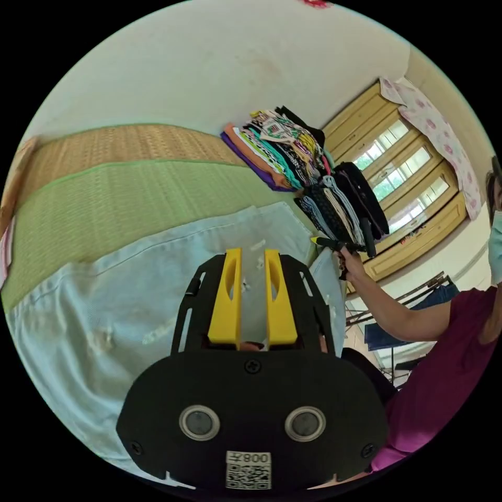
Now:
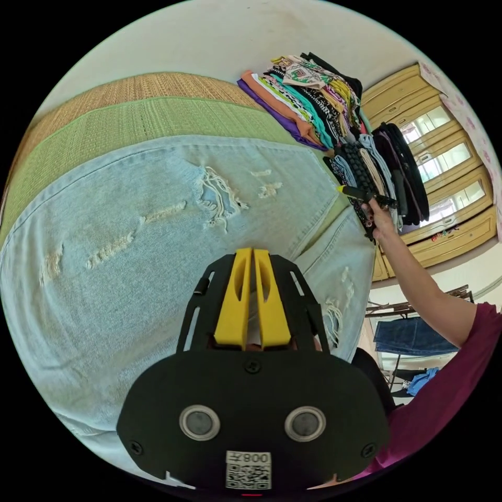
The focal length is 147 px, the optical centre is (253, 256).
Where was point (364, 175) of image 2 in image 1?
[329, 209]
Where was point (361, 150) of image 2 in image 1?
[324, 190]
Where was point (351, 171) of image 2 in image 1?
[317, 207]
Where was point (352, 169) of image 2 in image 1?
[318, 206]
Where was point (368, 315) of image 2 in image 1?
[355, 322]
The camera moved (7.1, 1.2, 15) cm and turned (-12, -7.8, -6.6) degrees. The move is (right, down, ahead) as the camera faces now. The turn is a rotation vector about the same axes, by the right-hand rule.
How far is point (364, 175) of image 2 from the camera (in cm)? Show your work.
In image 1: (329, 209)
Lens distortion: too large to triangulate
Depth by eye ≈ 54.5 cm
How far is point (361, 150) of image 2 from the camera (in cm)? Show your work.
In image 1: (324, 190)
Lens distortion: too large to triangulate
Depth by eye ≈ 49.4 cm
